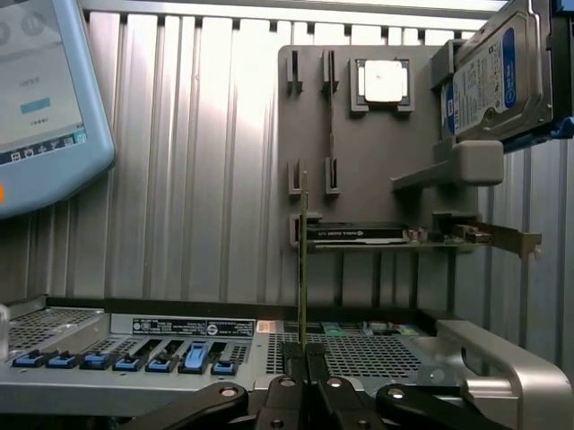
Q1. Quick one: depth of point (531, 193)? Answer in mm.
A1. 379

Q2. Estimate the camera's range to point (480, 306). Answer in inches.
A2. 14.7

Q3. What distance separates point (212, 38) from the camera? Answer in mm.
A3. 373

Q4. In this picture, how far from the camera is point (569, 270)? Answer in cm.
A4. 37.7

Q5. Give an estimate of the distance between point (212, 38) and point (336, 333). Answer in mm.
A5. 324

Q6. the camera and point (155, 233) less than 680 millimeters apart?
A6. yes

